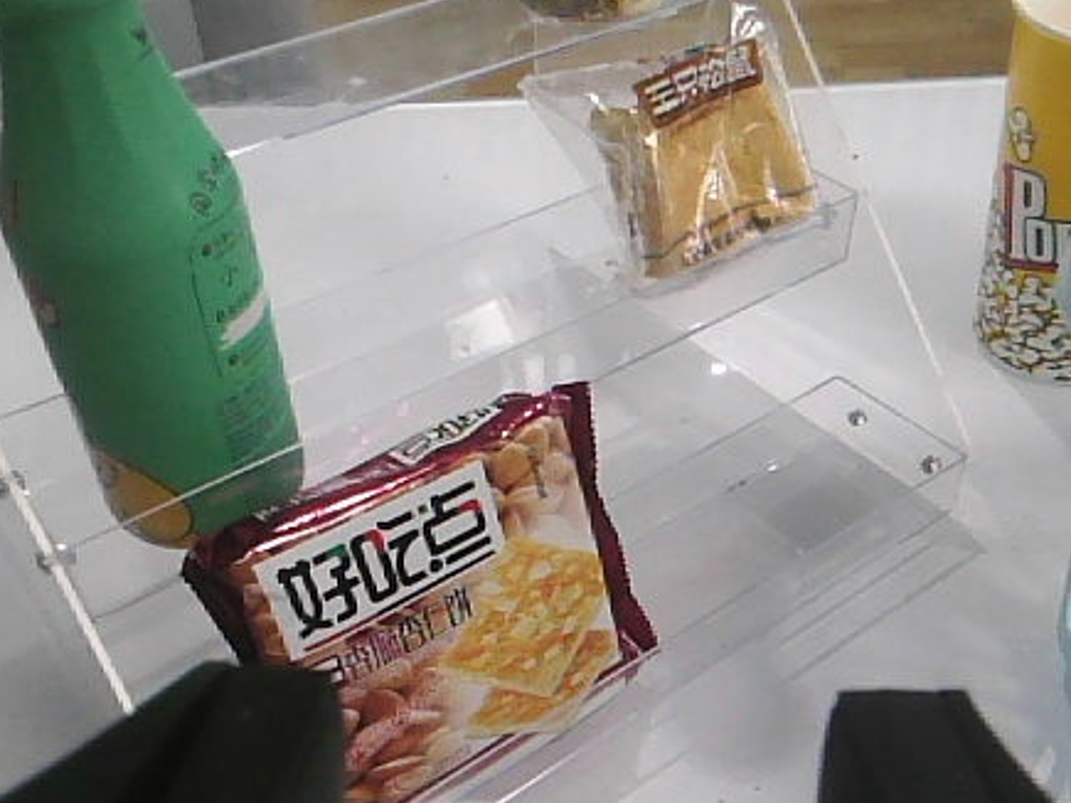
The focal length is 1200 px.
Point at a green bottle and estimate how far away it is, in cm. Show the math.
Position in the image: (124, 215)
Edges: (18, 267), (237, 185)
Span in the image = √((237 - 18)² + (267 - 185)²) = 234 px
Physical span ≈ 6.3 cm
Depth = focal length × physical span / span in the image = 1200 × 6.3 / 234 = 32.3 cm
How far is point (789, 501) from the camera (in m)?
0.56
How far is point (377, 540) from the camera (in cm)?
37.7
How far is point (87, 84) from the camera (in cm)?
30.8
